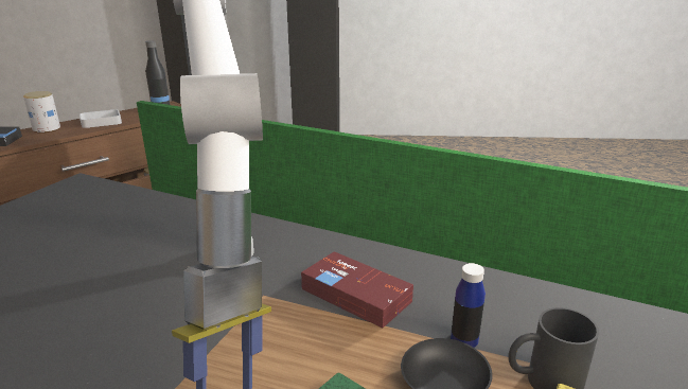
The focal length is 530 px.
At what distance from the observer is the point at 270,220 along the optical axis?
44.76 inches

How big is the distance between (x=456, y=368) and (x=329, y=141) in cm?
69.9

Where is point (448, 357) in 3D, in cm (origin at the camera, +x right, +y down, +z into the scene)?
(14.9, 23.3, 74.0)

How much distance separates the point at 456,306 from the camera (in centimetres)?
75.0

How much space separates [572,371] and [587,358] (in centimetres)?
2.5

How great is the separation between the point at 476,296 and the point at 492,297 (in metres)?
0.17

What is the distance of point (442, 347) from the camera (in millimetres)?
747

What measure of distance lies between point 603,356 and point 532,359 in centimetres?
13.8

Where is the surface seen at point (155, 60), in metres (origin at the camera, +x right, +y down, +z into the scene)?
(-0.611, -0.432, 1.766)

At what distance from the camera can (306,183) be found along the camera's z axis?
53.70 inches

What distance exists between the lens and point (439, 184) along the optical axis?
1.20 meters

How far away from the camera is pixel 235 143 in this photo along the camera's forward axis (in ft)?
1.51

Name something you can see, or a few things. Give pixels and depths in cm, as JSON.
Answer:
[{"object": "bowl", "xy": [446, 371], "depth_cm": 72.0}, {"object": "box", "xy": [357, 288], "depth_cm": 84.6}, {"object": "mug", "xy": [557, 353], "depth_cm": 64.6}]

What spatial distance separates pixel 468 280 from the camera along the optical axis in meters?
0.72

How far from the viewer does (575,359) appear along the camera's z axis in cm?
64.1
